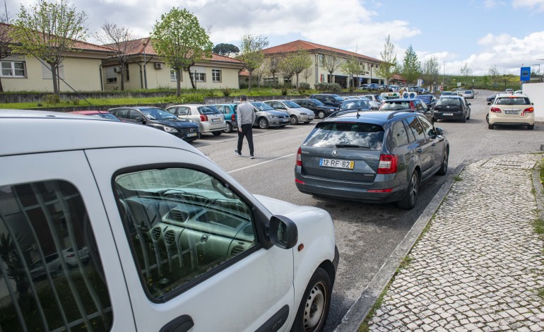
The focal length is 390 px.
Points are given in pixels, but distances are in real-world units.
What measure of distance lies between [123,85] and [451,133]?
30.1m

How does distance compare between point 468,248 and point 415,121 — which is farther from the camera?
point 415,121

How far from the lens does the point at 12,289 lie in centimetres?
132

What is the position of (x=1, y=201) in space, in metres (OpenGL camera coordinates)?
(-0.89, -0.12, -1.28)

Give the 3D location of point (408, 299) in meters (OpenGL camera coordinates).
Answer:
(1.31, -1.28, -3.73)

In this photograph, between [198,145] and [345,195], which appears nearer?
[345,195]

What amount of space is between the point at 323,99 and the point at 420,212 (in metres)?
26.8

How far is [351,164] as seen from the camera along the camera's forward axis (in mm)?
6191

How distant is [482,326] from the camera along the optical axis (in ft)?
10.6

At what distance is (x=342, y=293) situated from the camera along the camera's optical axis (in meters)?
4.05

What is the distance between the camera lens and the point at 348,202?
23.8ft

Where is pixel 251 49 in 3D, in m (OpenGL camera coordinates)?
(-2.49, 14.00, -46.50)

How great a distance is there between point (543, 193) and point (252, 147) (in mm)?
7695

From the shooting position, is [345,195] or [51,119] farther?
[345,195]

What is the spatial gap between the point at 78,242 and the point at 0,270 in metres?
0.26

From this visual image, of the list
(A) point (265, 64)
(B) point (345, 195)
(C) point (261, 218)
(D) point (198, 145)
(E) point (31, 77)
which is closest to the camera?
(C) point (261, 218)

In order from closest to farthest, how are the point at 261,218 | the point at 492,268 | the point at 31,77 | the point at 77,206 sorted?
the point at 77,206 < the point at 261,218 < the point at 492,268 < the point at 31,77

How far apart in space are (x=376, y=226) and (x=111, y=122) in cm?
499

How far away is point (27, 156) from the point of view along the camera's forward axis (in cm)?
131

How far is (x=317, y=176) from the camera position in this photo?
653 centimetres

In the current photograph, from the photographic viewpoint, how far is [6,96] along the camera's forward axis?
22188 mm

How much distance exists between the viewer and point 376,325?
3336mm

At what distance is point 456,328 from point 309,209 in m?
1.57
